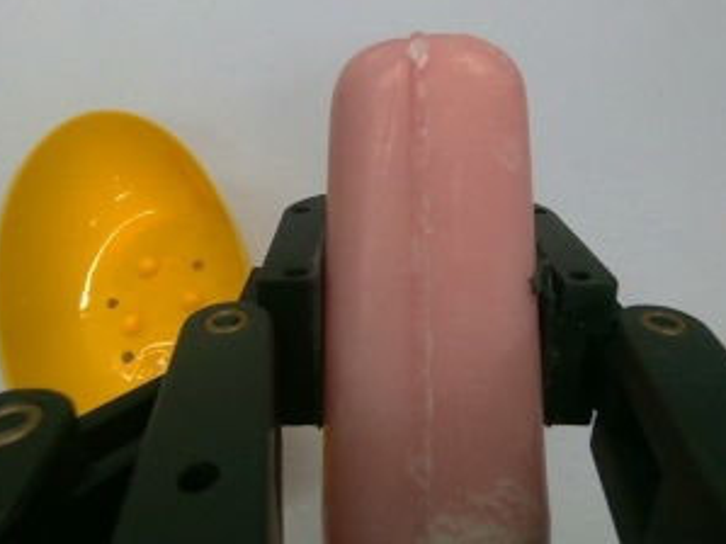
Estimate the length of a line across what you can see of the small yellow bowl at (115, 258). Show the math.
True size ≈ 7.9 cm
Opposite edges: (1, 357), (195, 162)
Apparent size = √((195 - 1)² + (357 - 162)²) = 275 px
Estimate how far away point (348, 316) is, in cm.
8.1
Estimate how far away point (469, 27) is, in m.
0.263
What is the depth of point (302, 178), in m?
0.229
